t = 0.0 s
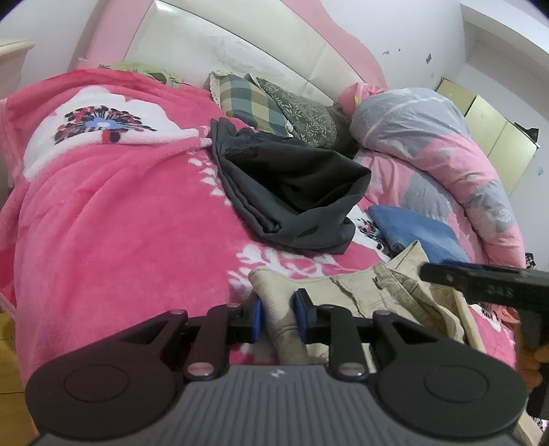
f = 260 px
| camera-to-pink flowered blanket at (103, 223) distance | 0.134 m. |
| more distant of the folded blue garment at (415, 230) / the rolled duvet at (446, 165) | The rolled duvet. |
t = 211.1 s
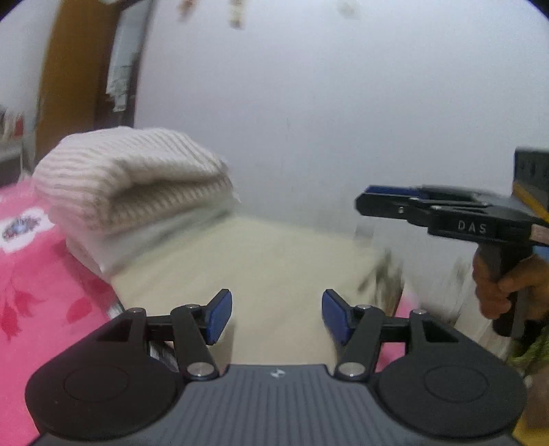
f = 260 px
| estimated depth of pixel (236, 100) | 1.229 m. |
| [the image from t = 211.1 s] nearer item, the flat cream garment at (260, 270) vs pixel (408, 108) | The flat cream garment at (260, 270). |
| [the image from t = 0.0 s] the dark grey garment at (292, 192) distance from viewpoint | 0.259 m. |
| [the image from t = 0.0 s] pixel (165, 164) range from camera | 0.225 m. |
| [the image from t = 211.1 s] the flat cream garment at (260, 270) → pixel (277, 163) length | 1.094 m. |
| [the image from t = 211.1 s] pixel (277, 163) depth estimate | 1.246 m. |
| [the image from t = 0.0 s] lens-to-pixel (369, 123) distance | 0.714 m. |
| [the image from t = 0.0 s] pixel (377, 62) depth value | 1.072 m. |
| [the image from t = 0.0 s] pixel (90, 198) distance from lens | 0.143 m. |
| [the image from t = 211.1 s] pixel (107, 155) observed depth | 0.194 m. |
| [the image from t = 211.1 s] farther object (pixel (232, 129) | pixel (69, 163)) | Pixel (232, 129). |
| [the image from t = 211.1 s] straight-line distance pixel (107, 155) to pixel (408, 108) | 1.112 m. |
